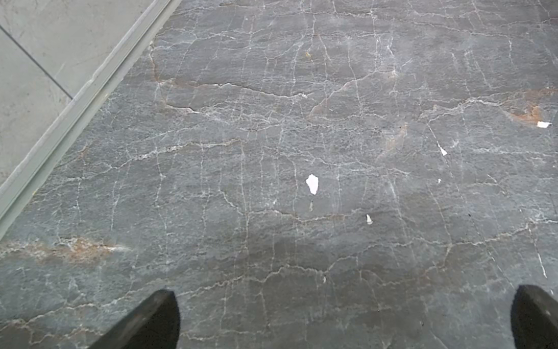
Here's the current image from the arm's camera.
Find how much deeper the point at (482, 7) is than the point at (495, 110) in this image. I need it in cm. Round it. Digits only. 4
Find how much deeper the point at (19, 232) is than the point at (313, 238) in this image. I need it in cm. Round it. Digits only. 4
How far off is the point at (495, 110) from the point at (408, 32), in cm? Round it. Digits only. 8
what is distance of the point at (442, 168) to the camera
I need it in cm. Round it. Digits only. 17
